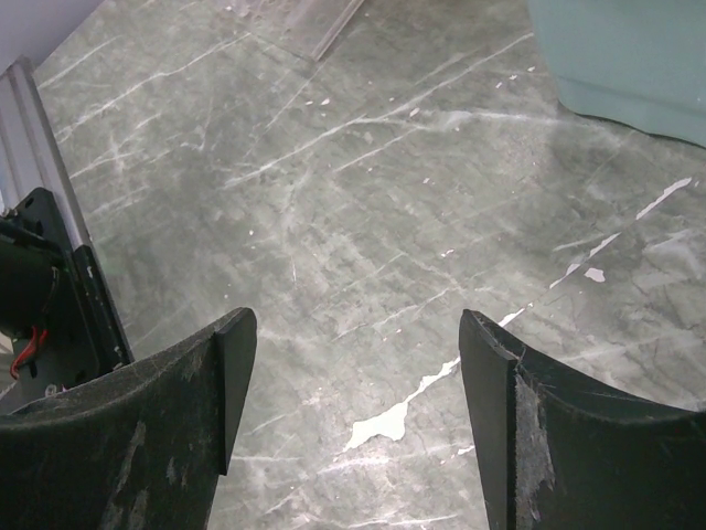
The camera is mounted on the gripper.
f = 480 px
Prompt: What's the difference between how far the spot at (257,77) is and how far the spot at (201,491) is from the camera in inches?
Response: 10.2 inches.

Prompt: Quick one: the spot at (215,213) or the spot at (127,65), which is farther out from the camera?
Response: The spot at (127,65).

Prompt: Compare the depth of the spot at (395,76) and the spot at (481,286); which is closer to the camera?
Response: The spot at (481,286).

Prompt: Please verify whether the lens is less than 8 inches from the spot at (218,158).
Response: No.

